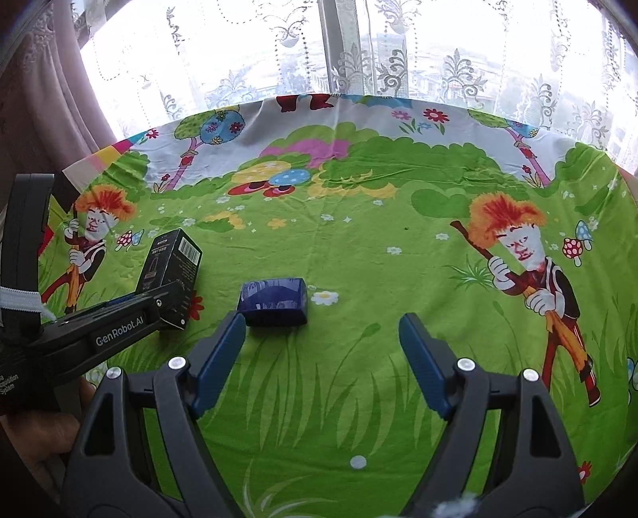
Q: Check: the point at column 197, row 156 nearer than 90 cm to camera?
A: yep
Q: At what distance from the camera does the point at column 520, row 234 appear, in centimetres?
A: approx. 20.3 cm
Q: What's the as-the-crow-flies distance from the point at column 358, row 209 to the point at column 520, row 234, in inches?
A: approx. 7.4 in
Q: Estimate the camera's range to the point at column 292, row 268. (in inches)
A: approx. 8.3 in
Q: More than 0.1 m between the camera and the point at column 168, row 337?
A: yep
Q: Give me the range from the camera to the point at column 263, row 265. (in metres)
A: approx. 0.218 m
